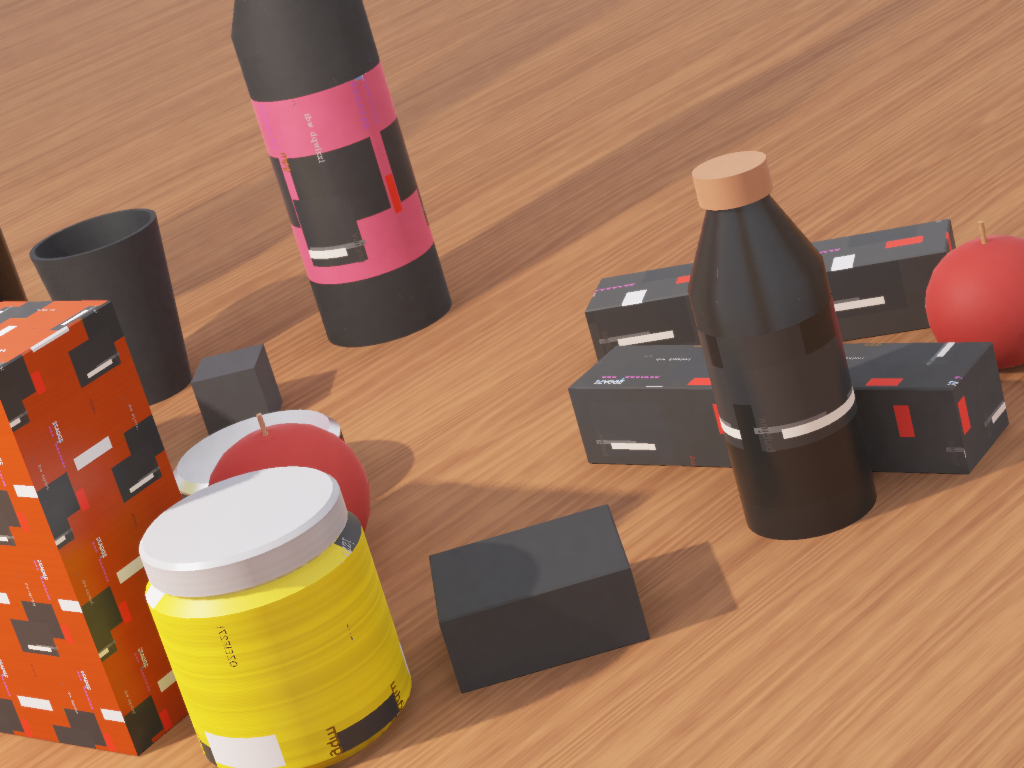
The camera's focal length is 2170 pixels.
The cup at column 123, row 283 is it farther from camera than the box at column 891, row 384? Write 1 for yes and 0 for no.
1
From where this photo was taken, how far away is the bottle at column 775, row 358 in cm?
85.6
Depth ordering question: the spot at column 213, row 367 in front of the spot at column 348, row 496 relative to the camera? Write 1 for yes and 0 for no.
0
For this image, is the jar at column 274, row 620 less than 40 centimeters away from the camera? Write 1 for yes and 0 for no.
0
